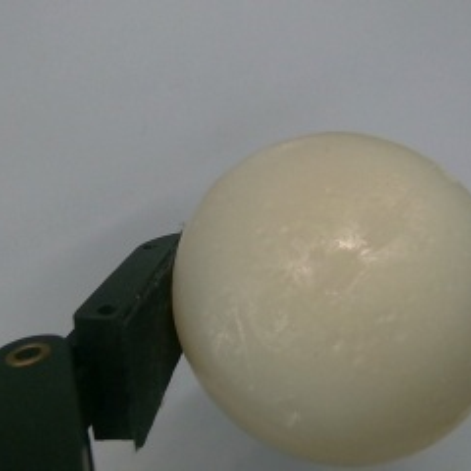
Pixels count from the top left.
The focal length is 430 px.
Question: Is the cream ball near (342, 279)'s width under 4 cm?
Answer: No

